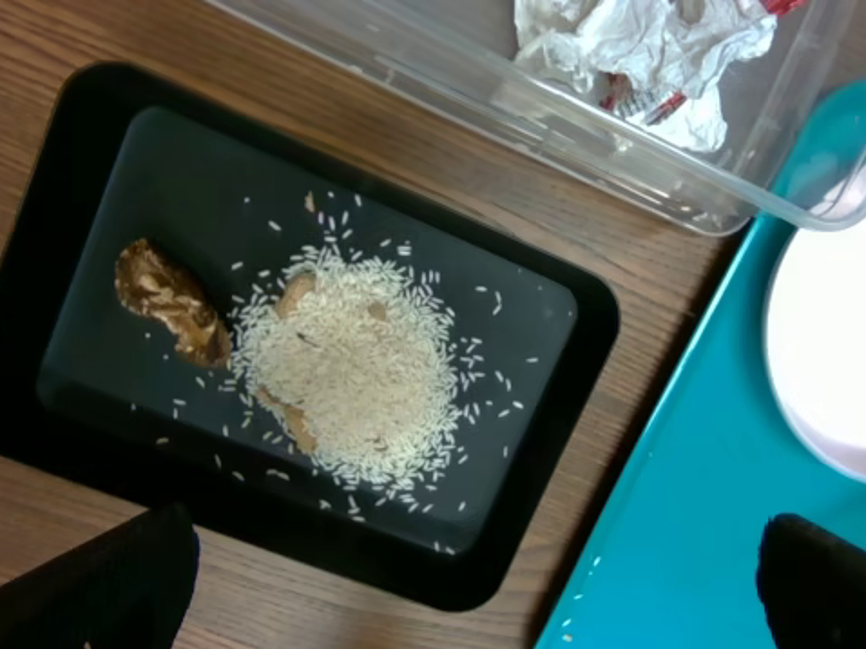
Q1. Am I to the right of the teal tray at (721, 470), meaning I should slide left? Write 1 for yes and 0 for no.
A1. 0

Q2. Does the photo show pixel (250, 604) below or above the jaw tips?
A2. below

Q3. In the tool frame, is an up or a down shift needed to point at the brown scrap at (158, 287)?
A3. down

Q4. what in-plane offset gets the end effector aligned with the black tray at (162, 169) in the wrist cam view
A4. 15.7 cm to the left, 1.5 cm up

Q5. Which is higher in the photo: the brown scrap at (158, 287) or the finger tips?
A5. the brown scrap at (158, 287)

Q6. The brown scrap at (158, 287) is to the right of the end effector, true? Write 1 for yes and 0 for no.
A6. 0

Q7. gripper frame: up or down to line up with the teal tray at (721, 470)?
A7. down

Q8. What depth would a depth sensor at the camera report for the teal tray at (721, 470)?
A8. 34.1 cm

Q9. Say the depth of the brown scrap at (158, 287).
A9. 27.4 cm

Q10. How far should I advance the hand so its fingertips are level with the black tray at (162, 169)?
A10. 22.2 cm

